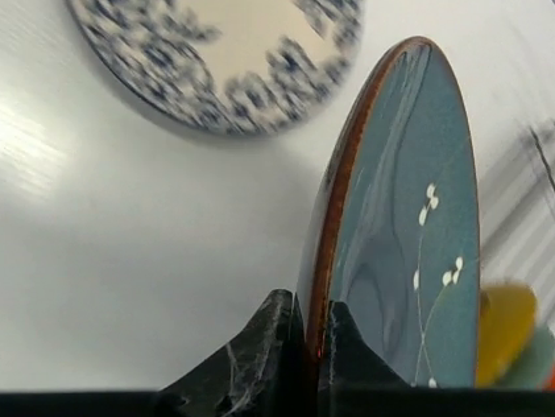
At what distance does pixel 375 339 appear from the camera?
0.648 ft

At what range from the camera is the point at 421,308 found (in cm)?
23.8

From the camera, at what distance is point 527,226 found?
585mm

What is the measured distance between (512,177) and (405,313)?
410 mm

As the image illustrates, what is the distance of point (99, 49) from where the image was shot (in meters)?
0.325

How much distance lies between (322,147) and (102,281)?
0.678ft

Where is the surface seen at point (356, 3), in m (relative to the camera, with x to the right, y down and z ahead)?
(0.063, -0.160, 0.415)

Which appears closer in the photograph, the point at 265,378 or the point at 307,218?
the point at 265,378

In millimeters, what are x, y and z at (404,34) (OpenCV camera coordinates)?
(119, -161, 485)

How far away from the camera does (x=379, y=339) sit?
7.93 inches

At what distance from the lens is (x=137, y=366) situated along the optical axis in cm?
38.5

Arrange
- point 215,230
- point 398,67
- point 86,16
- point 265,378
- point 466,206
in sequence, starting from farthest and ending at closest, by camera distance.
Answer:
point 215,230 > point 86,16 > point 466,206 > point 398,67 > point 265,378

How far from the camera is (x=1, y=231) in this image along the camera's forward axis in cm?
34.2

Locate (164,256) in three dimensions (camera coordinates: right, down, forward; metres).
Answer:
(-0.083, 0.036, 0.391)

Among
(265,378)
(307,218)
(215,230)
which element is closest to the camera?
(265,378)

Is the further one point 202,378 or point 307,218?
point 307,218

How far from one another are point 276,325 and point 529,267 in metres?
0.566

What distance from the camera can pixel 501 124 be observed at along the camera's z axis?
1.819 feet

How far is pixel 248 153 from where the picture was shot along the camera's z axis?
0.417 m

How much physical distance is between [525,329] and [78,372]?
33.9 centimetres

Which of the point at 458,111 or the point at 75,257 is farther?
the point at 75,257

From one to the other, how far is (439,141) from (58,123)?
0.251 meters

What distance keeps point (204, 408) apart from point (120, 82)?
0.334 meters
